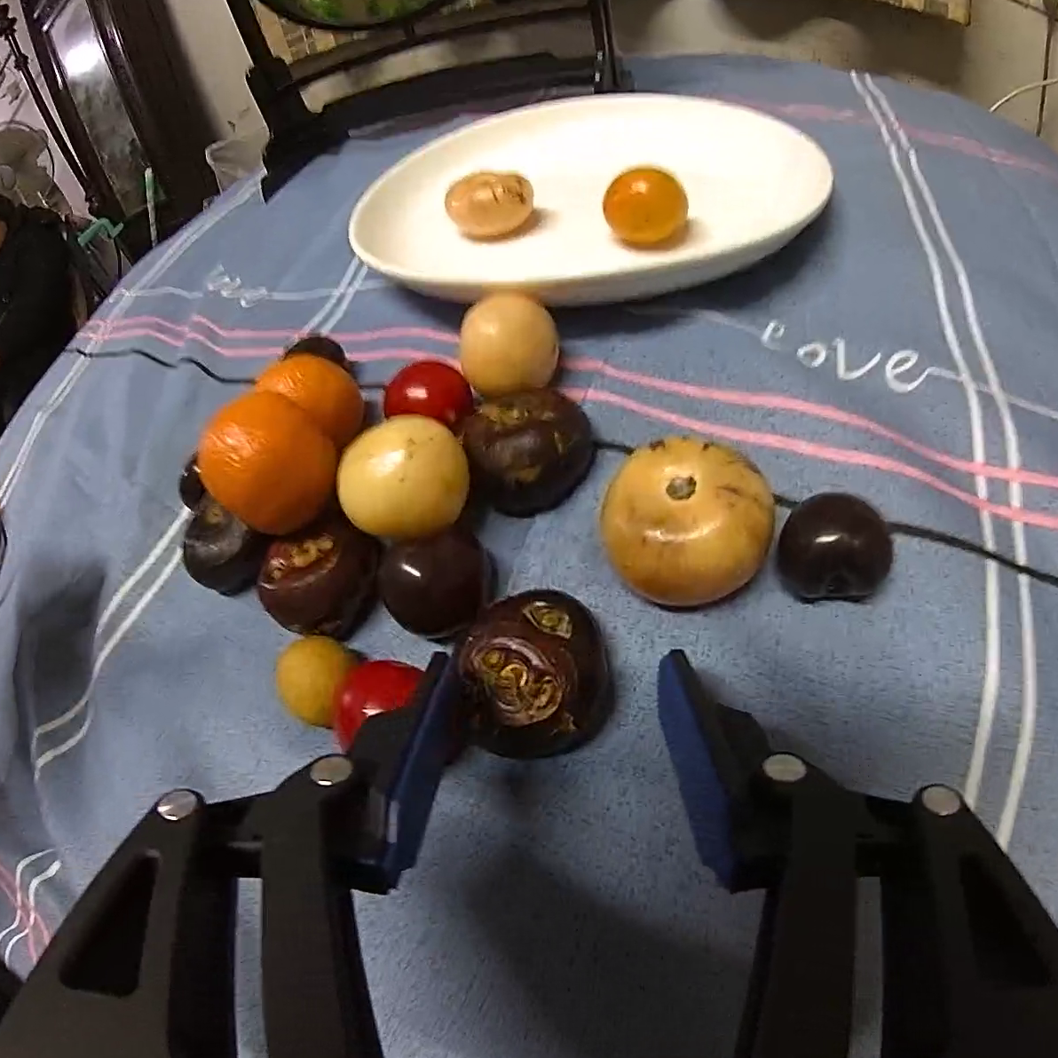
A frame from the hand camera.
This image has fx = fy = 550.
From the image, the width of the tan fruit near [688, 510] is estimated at 4 centimeters.
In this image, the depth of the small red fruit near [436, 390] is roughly 18 centimeters.
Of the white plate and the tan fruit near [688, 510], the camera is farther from the white plate.
